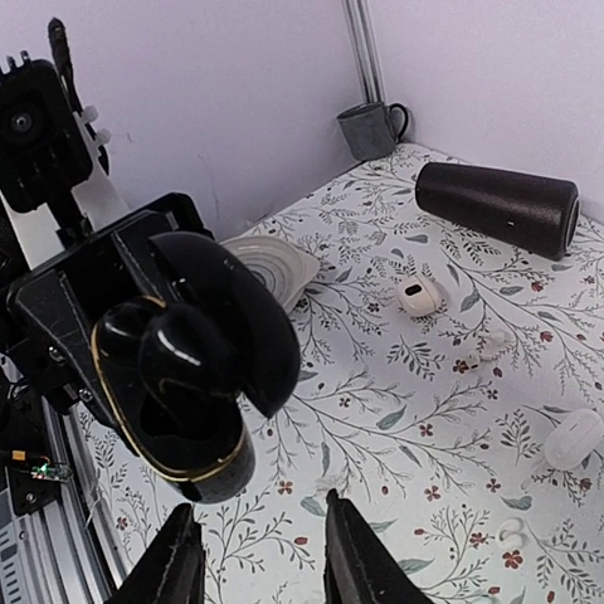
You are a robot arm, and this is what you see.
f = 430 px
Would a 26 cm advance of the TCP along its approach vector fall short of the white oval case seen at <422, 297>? Yep
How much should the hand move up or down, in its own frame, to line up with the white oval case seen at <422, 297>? 10.0 cm down
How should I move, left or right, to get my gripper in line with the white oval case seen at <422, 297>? Right
